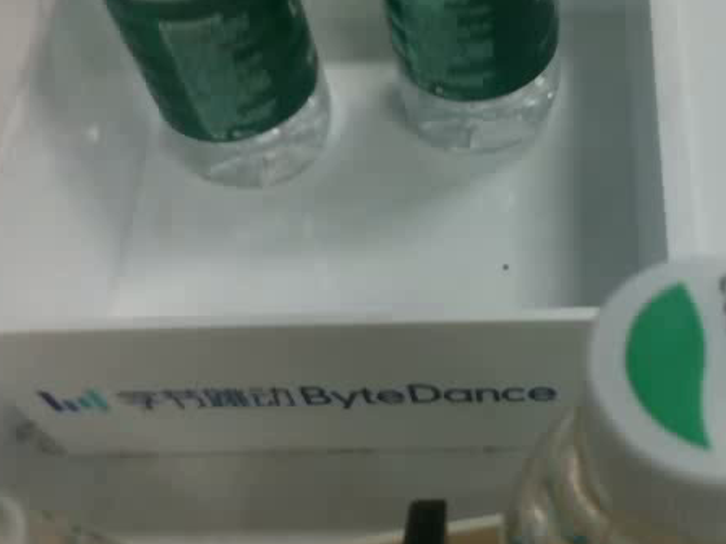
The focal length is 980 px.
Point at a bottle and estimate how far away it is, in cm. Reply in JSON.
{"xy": [221, 42], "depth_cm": 30.6}
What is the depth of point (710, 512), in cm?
11.7
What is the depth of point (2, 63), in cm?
41.6
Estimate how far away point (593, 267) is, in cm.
34.5
